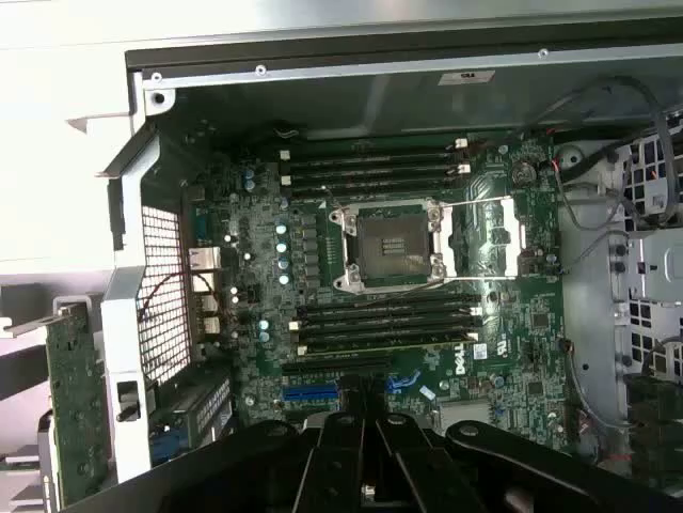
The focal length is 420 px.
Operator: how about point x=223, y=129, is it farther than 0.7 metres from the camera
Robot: No
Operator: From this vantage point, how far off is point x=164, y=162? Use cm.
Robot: Roughly 24.0 centimetres.
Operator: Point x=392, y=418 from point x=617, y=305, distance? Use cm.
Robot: Around 35.2 centimetres, point to point.
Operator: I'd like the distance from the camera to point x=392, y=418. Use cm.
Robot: 11.3 centimetres or so.
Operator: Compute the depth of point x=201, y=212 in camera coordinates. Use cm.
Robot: About 34.4 centimetres from the camera.
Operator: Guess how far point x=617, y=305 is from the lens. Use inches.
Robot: Close to 14.8 inches.
